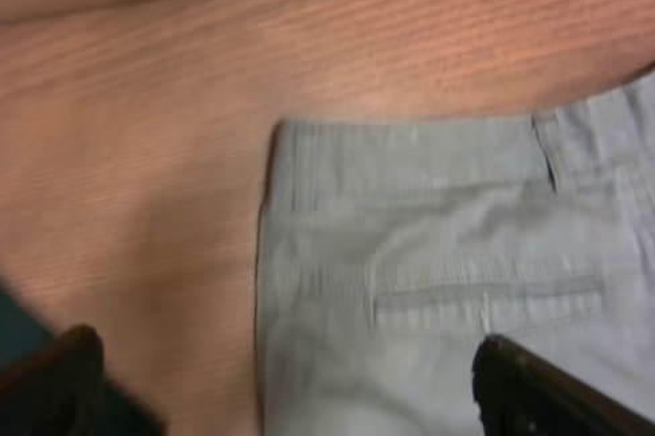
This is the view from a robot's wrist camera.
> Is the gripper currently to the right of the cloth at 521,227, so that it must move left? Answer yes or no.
no
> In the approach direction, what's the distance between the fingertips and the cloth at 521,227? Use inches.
I'd say 6.1in.
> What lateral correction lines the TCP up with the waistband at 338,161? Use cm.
Best guess: 2.9cm to the right.
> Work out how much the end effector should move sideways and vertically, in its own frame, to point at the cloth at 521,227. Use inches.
Move the gripper 5.4in to the right and 2.3in down.
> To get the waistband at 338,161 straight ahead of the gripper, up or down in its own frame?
It's down.
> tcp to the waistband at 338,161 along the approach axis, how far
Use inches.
Roughly 6.8in ahead of the tips.
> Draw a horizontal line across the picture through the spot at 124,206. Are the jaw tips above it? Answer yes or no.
No.
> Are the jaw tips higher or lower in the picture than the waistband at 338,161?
The jaw tips are lower in the picture.
